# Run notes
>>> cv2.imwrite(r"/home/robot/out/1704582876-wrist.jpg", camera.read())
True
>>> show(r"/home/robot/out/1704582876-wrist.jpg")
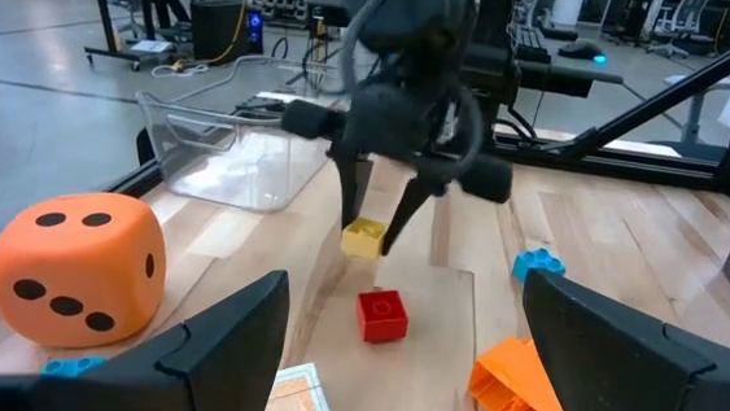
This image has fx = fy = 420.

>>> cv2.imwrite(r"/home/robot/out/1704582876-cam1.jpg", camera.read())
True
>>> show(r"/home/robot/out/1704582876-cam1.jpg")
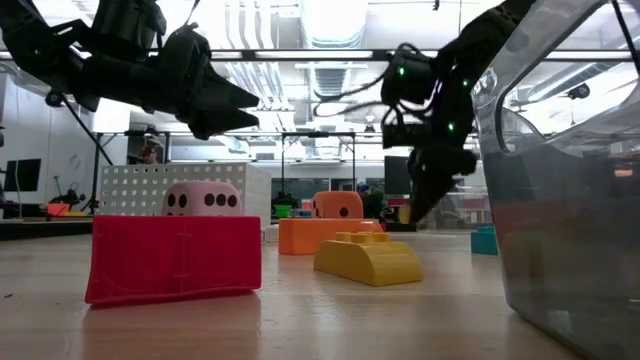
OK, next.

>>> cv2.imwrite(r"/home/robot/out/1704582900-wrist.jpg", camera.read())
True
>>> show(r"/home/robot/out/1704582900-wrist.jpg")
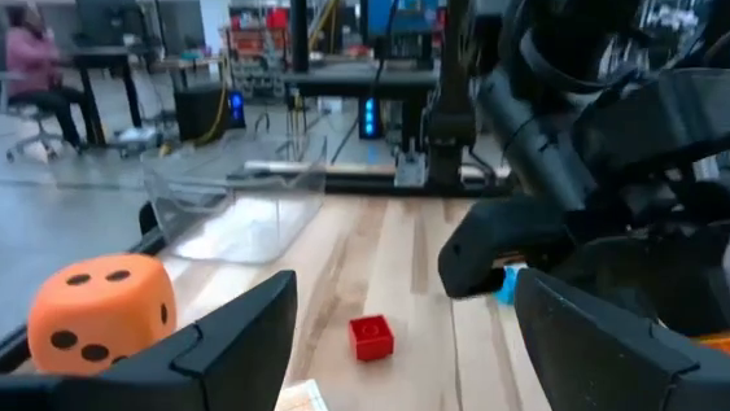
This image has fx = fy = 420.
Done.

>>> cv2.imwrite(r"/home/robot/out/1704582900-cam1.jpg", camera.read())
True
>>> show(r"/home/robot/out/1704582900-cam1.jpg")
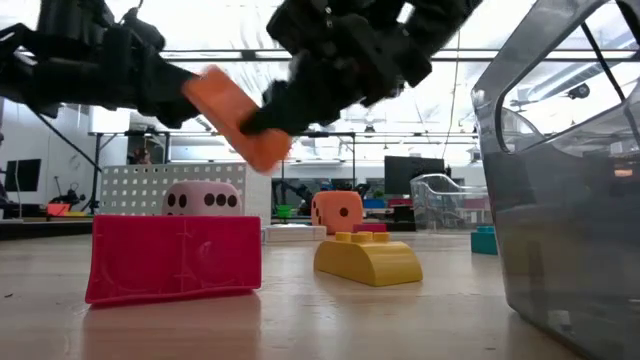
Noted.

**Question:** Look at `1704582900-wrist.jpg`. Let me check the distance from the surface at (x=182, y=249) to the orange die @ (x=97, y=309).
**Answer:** About 22.1 cm

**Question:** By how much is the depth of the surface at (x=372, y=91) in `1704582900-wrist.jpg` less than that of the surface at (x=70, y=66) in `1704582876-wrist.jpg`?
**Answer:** 251.8 cm

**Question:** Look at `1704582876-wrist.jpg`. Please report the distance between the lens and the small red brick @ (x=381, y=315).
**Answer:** About 30.1 cm

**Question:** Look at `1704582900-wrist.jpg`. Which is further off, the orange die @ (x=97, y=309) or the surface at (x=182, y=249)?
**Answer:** The surface at (x=182, y=249)

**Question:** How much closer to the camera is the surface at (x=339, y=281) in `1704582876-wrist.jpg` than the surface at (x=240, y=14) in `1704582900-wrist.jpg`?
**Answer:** 435.9 cm

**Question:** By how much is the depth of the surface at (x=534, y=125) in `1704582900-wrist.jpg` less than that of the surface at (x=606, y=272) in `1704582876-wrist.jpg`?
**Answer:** 16.5 cm

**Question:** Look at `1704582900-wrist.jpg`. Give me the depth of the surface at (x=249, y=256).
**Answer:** About 49.5 cm

